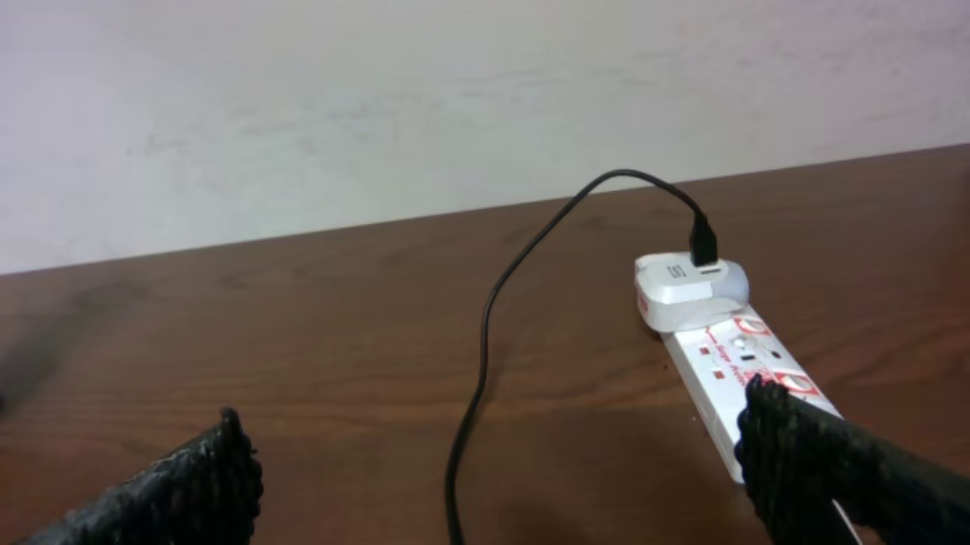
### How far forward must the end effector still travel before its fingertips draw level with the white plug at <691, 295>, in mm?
214

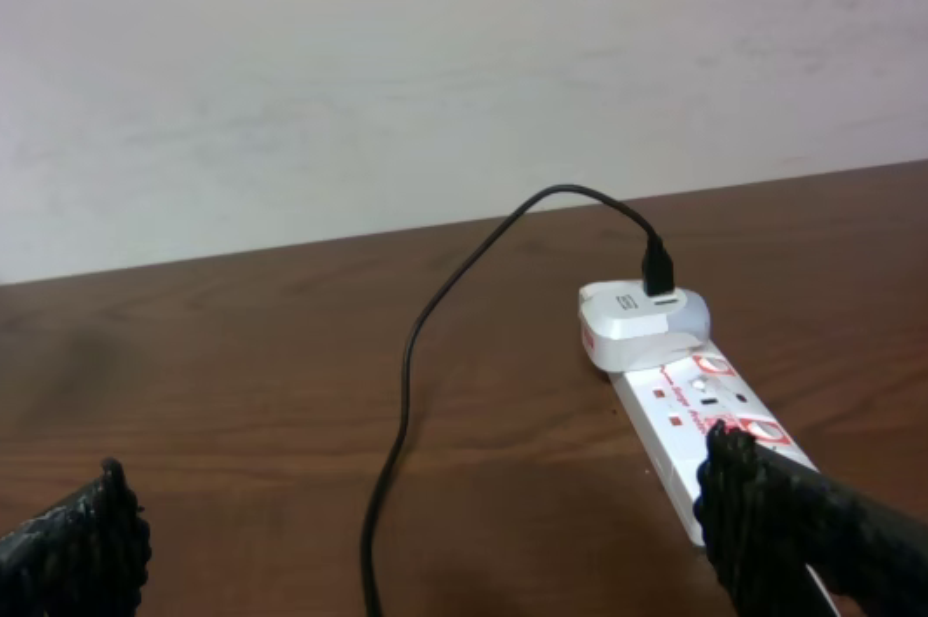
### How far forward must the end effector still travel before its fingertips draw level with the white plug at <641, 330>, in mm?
214

